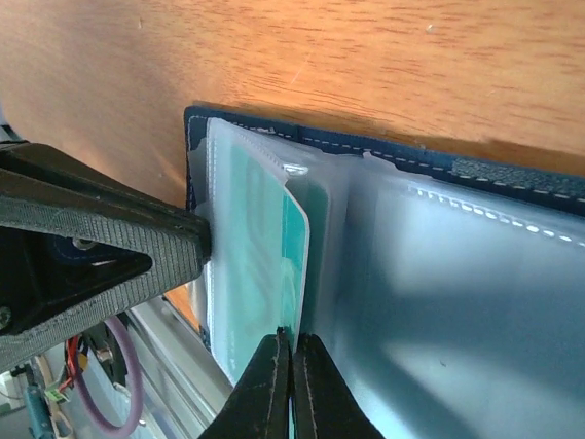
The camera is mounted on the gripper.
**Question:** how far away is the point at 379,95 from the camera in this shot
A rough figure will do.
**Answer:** About 3in

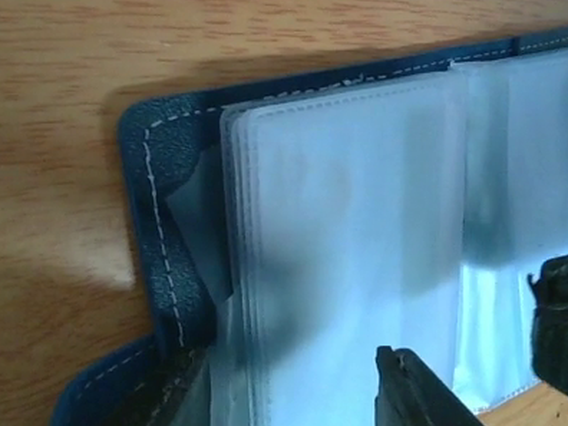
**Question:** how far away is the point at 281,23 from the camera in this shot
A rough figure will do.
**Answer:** About 4in

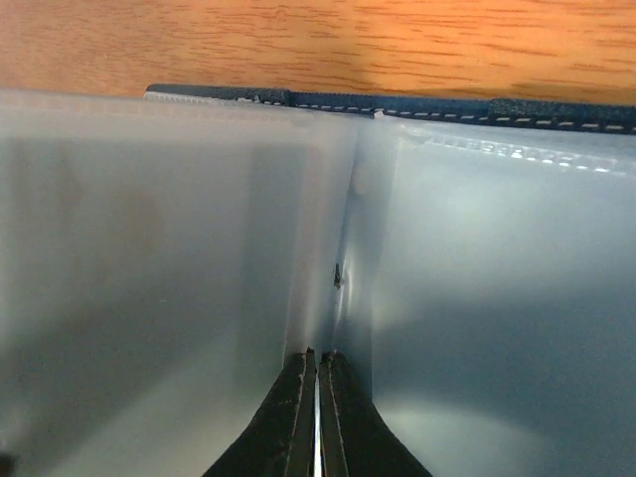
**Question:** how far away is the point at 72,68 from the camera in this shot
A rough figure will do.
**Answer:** About 6in

